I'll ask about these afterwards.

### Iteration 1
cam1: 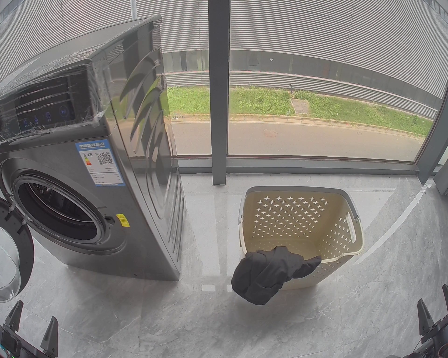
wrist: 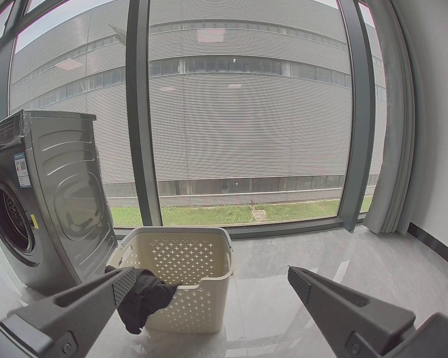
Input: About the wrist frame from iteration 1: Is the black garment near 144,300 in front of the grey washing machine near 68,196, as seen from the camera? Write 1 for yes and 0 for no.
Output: 1
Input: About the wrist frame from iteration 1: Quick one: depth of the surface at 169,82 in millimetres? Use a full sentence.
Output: The distance between the lens and the surface at 169,82 is 830mm.

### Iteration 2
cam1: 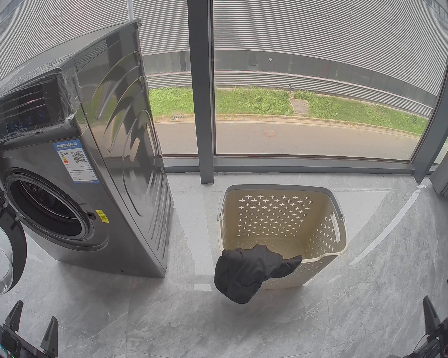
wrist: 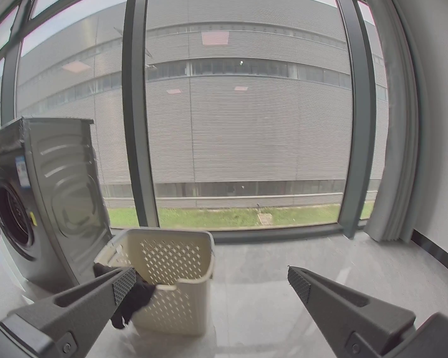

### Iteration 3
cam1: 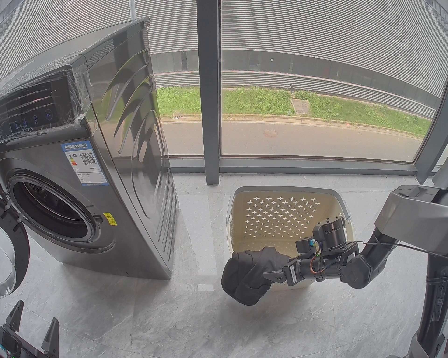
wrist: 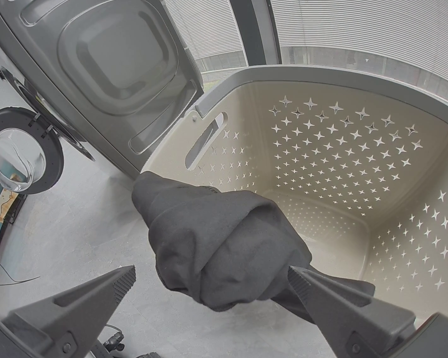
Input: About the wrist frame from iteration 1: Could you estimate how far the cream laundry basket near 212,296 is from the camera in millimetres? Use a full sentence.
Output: From the lens, the cream laundry basket near 212,296 is about 393mm away.
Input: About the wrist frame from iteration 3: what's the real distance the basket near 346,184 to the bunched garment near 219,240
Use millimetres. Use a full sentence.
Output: The segment joining the basket near 346,184 and the bunched garment near 219,240 has a length of 344mm.
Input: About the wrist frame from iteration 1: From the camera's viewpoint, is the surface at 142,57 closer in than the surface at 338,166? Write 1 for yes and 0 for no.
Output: 1
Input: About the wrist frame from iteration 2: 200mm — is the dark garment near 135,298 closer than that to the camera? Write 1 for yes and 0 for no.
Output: 0
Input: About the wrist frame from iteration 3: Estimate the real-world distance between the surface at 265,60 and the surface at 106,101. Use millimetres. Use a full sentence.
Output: The surface at 265,60 and the surface at 106,101 sit about 483mm from each other.
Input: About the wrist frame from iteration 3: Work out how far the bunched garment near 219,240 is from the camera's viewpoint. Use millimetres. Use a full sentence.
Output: From the lens, the bunched garment near 219,240 is about 98mm away.
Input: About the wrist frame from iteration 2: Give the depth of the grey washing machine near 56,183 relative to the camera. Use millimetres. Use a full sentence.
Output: Seen from the camera, the grey washing machine near 56,183 lies at a depth of 438mm.
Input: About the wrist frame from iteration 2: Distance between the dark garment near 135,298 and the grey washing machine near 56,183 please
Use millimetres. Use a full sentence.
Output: As the crow flies, the dark garment near 135,298 to the grey washing machine near 56,183 is 517mm.
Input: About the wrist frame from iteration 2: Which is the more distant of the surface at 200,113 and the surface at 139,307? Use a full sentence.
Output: Checking the surface at 200,113 against the surface at 139,307, the farther from the camera turns out to be the surface at 200,113.
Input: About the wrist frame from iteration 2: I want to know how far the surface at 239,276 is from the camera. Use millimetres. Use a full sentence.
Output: The surface at 239,276 sits 794mm from the camera.
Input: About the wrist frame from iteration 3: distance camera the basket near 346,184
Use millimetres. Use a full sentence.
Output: The basket near 346,184 lies at roughly 312mm from the camera.
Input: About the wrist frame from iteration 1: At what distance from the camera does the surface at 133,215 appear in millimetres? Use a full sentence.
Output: In camera coordinates, the surface at 133,215 has a depth of 1017mm.
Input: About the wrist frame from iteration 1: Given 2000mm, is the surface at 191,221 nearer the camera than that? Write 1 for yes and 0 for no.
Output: 1
